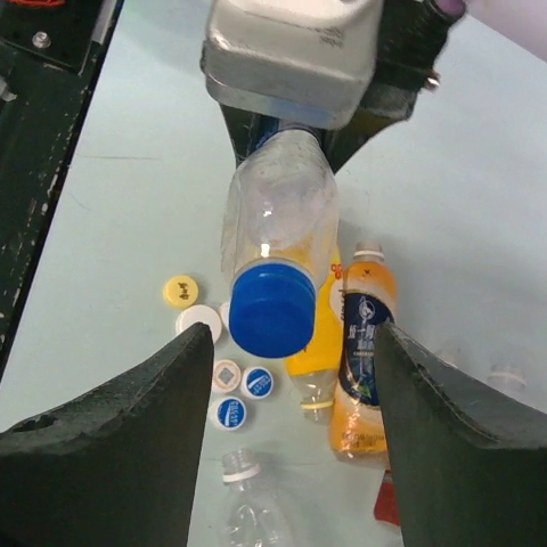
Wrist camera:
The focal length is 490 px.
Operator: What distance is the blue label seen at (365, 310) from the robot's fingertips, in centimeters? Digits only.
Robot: 32.3
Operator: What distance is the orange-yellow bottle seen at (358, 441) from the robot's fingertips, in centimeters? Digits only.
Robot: 32.5
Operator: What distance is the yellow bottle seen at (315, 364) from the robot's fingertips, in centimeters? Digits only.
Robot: 30.4
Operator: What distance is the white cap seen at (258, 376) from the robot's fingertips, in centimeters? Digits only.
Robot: 30.7
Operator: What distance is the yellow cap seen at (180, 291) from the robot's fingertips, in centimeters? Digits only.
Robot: 30.6
